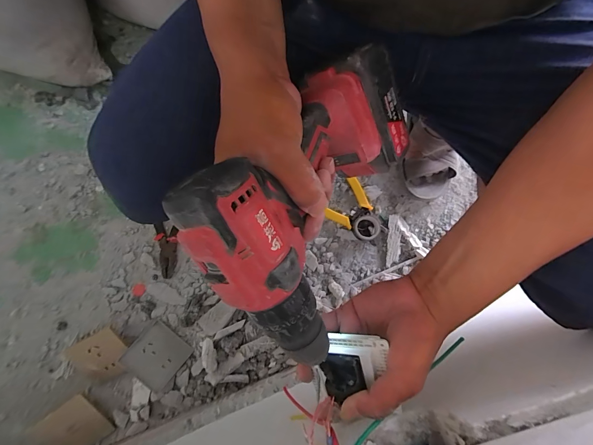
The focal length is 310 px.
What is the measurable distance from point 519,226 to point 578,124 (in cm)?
7.5

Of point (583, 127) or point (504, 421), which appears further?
point (504, 421)

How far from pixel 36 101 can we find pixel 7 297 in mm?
382

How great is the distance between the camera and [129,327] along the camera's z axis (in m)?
0.556

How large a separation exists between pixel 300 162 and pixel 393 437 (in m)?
0.249

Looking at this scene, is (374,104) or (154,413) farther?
(154,413)

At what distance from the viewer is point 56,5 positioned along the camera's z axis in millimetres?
539

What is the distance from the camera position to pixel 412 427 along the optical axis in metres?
0.272

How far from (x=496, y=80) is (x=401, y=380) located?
28.1 centimetres

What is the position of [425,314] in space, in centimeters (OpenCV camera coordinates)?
(10.8, 7.8, 26.3)

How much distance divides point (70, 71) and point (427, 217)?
0.736 m

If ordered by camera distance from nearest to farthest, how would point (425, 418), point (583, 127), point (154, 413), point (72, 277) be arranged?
point (583, 127) → point (425, 418) → point (154, 413) → point (72, 277)

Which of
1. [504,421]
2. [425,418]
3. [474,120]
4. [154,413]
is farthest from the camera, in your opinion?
[154,413]

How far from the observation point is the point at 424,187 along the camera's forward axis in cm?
60.9

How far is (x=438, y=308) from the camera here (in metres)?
0.261

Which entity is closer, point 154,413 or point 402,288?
point 402,288

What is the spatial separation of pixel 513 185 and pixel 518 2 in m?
0.144

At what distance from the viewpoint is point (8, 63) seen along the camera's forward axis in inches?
22.67

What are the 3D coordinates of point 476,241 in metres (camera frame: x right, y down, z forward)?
(0.144, 0.015, 0.250)

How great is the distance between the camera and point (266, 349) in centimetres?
52.6

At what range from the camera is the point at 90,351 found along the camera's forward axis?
50.5cm

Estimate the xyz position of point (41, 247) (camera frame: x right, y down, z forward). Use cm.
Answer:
(-47.1, 4.6, 57.9)

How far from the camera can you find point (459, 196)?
64.1 cm
